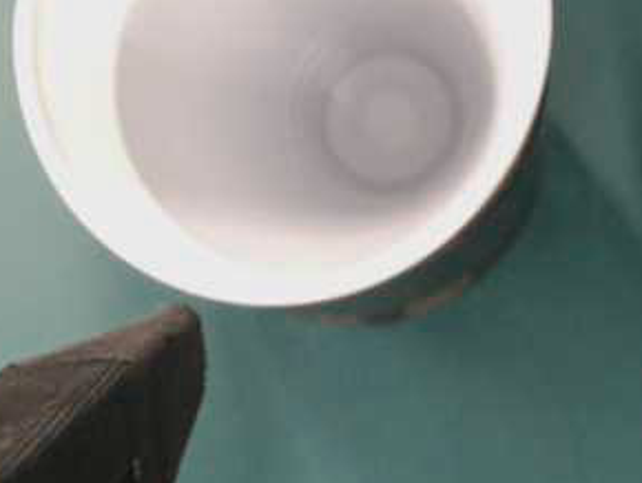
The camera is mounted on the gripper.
[request] Do you think point (58, 382) or point (142, 284) is closer to the camera? Answer in a sentence.
[reply] Point (58, 382) is closer.
[request] Tell me the distance between point (346, 439) and point (158, 227). Tell me briefly.
[reply] About 0.083 meters, straight-line.
[request] How far into the scene is point (346, 439), counting from the camera? Answer in a sentence.
[reply] The depth is 0.291 meters.
[request] Length of the straight line joining point (397, 424) and point (162, 76)? Answer in a sentence.
[reply] That's roughly 0.088 meters.
